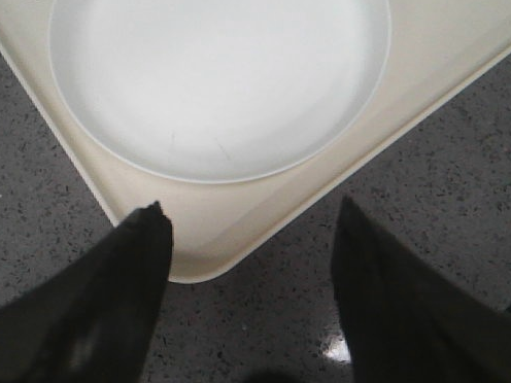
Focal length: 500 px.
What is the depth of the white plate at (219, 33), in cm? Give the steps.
Physical size ≈ 18.2 cm
Edge pixels: (49, 43), (388, 43)
Apparent size = 388 - 49 = 339 px
Depth = focal length × physical size / apparent size = 500 × 18.2 / 339 = 26.8 cm
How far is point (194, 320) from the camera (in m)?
0.239
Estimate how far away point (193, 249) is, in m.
0.250
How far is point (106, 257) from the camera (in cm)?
9.0
